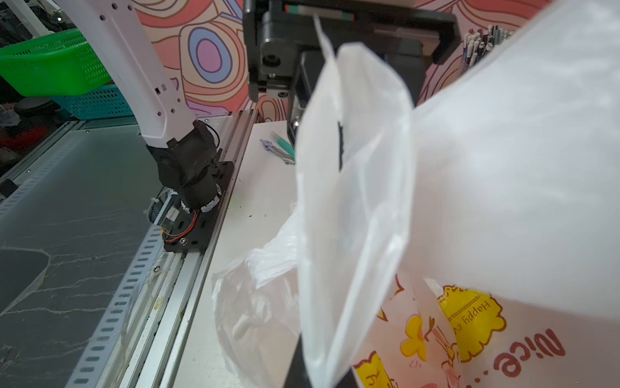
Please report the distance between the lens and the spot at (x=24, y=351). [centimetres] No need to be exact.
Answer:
38 centimetres
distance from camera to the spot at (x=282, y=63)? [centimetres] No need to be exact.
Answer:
13 centimetres
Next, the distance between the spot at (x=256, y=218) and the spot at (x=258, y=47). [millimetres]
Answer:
375 millimetres
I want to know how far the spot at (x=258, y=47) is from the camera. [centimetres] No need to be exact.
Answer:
13 centimetres
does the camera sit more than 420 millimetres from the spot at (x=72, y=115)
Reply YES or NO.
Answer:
YES
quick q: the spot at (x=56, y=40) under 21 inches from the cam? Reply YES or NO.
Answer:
NO
